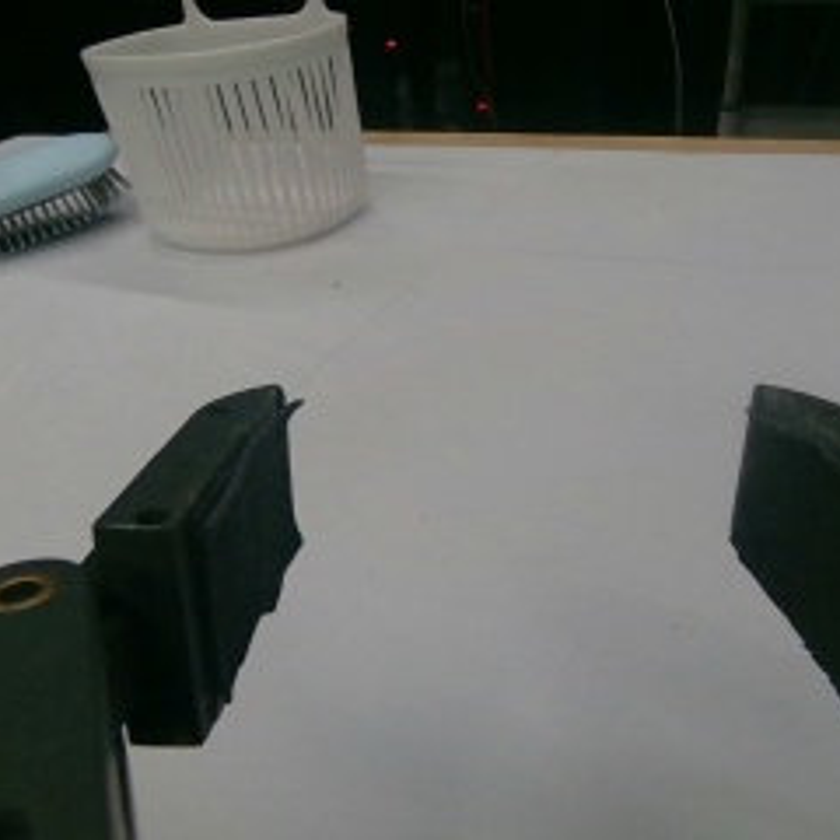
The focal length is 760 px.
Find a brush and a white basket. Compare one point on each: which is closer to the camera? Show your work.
Brush: pixel (36, 194), depth ≈ 41.2 cm
White basket: pixel (225, 92), depth ≈ 33.2 cm
Compare the depths: 33.2 < 41.2
Answer: white basket
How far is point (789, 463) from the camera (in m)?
0.09
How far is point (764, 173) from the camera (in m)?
0.39
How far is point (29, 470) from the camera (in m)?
0.25
